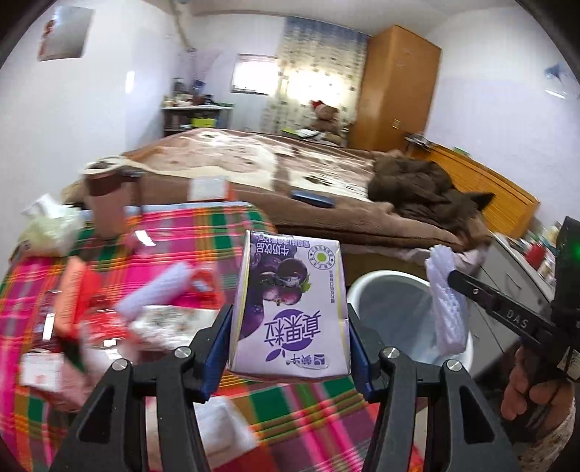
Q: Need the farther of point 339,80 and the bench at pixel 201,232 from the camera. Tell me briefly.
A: The more distant is point 339,80.
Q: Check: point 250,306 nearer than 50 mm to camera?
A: No
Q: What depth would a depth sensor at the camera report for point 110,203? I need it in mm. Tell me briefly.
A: That's 279 mm.
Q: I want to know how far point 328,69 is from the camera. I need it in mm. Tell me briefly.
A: The depth is 2075 mm.
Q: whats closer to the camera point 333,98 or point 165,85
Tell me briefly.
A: Point 165,85 is nearer.
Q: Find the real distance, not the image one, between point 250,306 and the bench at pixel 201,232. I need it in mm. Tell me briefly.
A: ~315 mm
